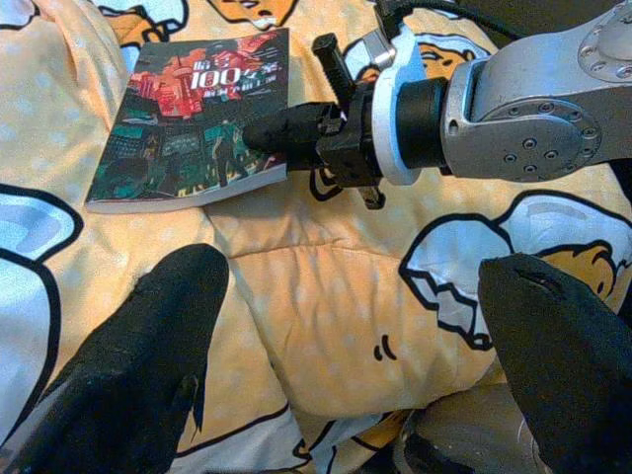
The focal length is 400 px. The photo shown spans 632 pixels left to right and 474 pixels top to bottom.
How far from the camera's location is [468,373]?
14.02 inches

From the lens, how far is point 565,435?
68 millimetres

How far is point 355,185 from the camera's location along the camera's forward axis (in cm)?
23.8

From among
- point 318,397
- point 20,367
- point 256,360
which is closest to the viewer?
point 20,367

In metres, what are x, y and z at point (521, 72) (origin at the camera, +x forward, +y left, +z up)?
(0.174, -0.089, 0.073)

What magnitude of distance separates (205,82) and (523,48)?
245 mm

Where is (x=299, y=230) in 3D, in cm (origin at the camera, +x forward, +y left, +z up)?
(29.9, 1.4, 0.7)

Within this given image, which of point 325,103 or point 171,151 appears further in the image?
point 171,151

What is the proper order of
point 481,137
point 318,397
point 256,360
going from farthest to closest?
point 318,397 > point 256,360 > point 481,137

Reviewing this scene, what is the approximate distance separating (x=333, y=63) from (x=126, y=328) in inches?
7.24

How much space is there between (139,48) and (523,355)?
410 millimetres

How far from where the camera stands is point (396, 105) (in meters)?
0.205

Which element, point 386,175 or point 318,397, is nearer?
point 386,175

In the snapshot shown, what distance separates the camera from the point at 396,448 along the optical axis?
0.527 m

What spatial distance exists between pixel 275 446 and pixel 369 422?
0.577 feet

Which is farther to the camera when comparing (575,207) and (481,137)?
(575,207)

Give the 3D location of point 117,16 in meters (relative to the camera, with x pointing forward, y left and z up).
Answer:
(0.391, 0.197, 0.219)

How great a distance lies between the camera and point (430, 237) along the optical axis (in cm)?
31.7

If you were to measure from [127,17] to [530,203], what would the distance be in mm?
417

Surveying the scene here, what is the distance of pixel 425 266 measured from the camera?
31.3 centimetres

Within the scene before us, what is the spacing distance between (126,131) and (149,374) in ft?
0.922

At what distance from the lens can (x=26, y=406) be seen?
221 millimetres

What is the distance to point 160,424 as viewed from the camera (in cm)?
6.8
